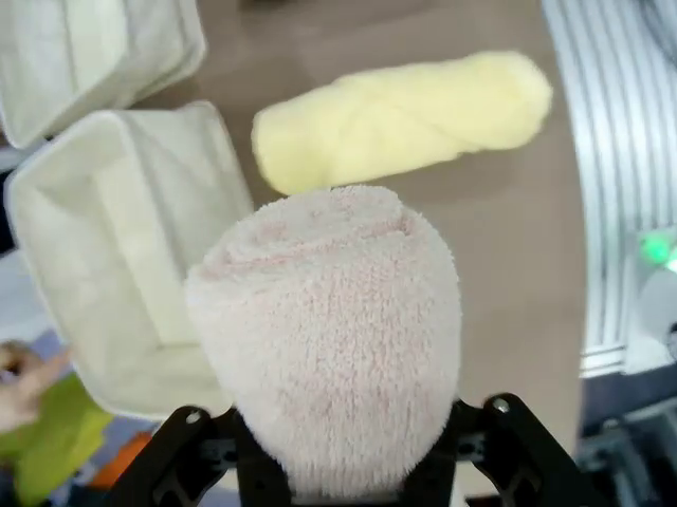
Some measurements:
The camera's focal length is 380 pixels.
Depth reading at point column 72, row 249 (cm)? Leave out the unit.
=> 37.2
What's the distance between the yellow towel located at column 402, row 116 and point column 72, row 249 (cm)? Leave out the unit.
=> 38.3
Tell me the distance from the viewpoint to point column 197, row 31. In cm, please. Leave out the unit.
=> 31.6
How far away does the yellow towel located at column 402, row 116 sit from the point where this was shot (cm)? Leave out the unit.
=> 25.4
